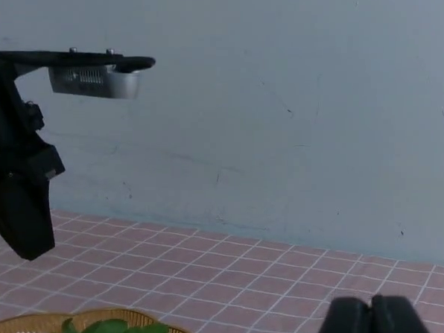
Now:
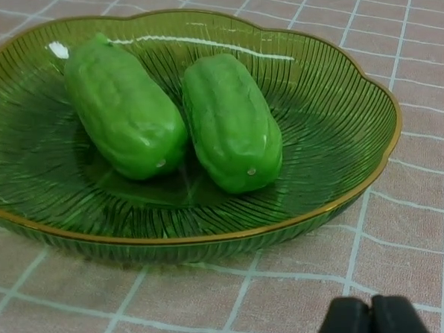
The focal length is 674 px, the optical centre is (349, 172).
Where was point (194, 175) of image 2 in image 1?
out of view
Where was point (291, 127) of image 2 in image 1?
out of view
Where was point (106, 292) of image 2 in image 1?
out of view
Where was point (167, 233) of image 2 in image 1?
out of view
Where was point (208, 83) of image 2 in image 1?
out of view
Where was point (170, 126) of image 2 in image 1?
out of view
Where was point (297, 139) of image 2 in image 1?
out of view
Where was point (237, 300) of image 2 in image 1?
out of view
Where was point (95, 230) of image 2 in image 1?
out of view
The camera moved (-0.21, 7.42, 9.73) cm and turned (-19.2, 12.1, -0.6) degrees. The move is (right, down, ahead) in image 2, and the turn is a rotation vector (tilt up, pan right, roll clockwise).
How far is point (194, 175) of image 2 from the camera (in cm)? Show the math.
In image 1: out of view, so can't triangulate
Depth ≈ 38.5 cm
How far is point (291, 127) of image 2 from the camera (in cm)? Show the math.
In image 1: out of view, so can't triangulate
Depth ≈ 44.2 cm
